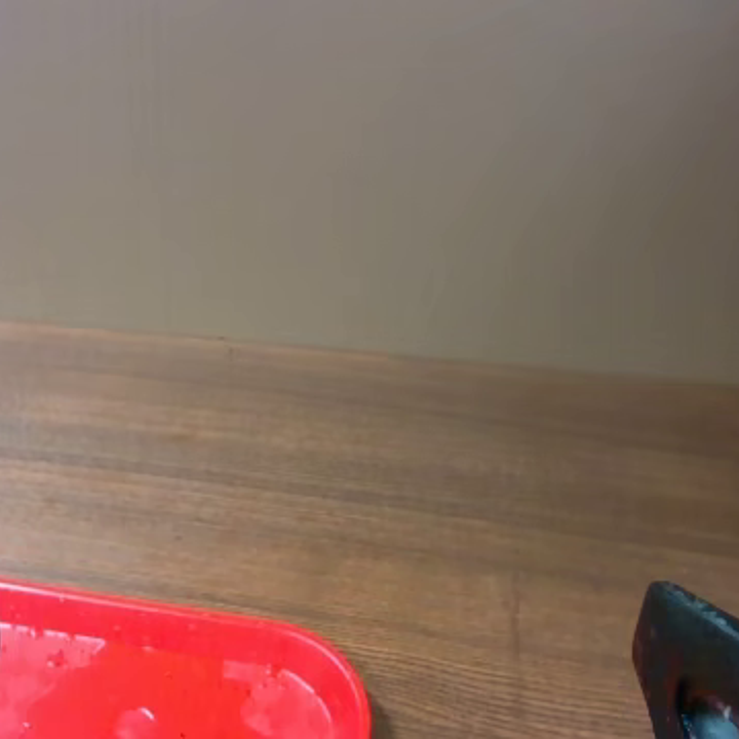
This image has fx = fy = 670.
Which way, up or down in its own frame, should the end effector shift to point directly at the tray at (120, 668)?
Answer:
Shift down.
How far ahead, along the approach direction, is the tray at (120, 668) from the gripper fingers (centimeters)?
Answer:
Looks like 14.2 cm.
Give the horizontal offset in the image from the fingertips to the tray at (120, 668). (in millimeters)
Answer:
Roughly 89 mm to the left.
